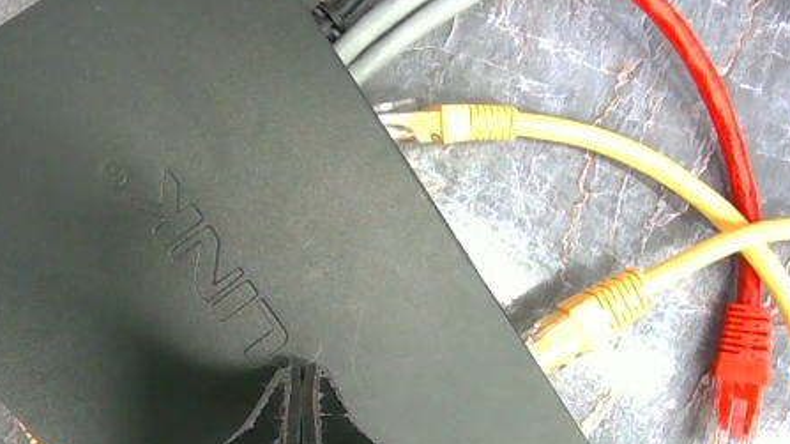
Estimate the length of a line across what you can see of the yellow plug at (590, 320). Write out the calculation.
Actual size: about 1.5 cm
Opposite edges: (577, 294), (603, 346)
Apparent size = sqrt((603 - 577)^2 + (346 - 294)^2) = 58 px
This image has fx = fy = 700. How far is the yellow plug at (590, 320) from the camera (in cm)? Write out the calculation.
Depth = focal length * actual size / apparent size = 700 * 1.5 / 58 = 18.1 cm
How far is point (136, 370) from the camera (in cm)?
14.8
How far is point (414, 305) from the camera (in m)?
0.158
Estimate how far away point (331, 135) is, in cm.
14.9
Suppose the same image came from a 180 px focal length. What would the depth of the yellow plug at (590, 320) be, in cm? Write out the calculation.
Depth = focal length * actual size / apparent size = 180 * 1.5 / 58 = 4.7 cm
